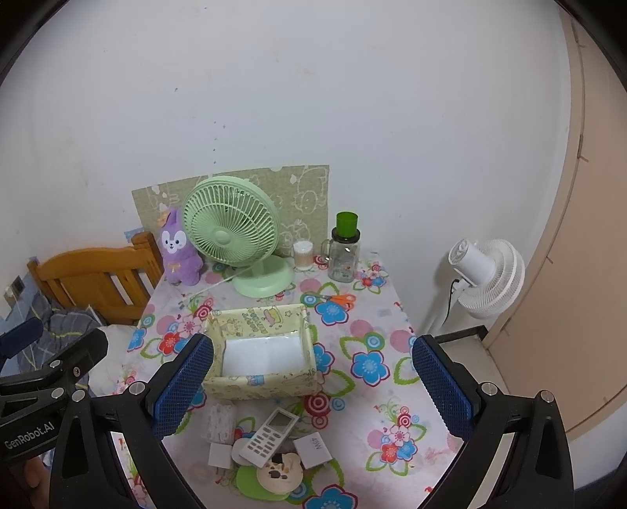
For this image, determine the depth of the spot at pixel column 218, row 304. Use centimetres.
60.0 centimetres, roughly.
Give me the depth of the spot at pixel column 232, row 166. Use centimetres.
I'd say 57.4 centimetres.
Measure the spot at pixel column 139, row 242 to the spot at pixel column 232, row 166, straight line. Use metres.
Around 0.392 metres.
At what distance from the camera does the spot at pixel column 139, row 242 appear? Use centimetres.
62.3 centimetres from the camera.
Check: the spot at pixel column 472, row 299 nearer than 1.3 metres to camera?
yes
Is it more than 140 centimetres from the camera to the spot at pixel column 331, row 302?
no
